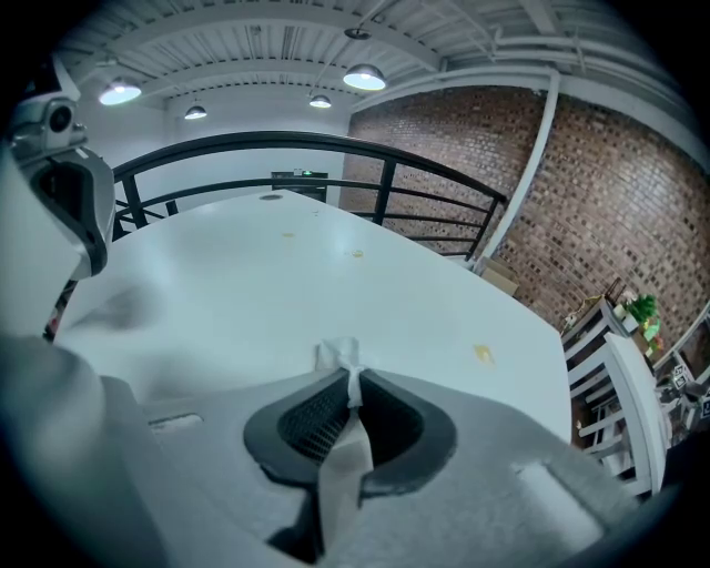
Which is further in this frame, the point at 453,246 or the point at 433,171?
the point at 453,246

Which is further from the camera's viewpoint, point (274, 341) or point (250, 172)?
point (250, 172)

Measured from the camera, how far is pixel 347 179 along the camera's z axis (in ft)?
16.459

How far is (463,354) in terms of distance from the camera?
132mm

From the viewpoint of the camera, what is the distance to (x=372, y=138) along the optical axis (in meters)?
3.384

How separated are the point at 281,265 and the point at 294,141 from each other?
769 mm

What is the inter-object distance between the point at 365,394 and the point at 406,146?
370.4cm

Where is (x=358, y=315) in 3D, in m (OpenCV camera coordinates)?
(0.003, 0.027, 0.151)

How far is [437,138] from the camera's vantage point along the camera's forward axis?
1.916m

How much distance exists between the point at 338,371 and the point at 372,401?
0.092 ft

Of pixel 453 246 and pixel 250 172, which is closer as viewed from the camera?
pixel 453 246

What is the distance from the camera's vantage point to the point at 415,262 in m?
0.241

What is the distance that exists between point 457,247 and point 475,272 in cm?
61.7

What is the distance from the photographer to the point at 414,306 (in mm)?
170

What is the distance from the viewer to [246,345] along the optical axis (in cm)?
11.0

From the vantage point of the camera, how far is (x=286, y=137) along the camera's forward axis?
22.01 inches

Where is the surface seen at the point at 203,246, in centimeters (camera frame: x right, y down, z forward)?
(-22.9, -5.9, 19.7)

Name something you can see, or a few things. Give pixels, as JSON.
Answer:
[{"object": "tissue", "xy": [338, 358]}]
